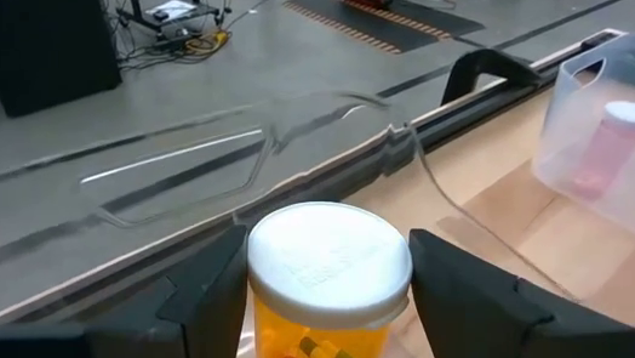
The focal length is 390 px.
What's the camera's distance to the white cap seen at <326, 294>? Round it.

Looking through the camera, the white cap seen at <326, 294> is about 9cm away.

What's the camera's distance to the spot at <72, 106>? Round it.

Looking through the camera, the spot at <72, 106> is about 195cm away.

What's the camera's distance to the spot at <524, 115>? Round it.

Looking through the camera, the spot at <524, 115> is about 37cm away.

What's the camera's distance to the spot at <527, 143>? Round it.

Looking through the camera, the spot at <527, 143> is about 33cm away.

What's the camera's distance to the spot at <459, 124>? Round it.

Looking through the camera, the spot at <459, 124> is about 33cm away.

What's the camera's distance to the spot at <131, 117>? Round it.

Looking through the camera, the spot at <131, 117> is about 188cm away.

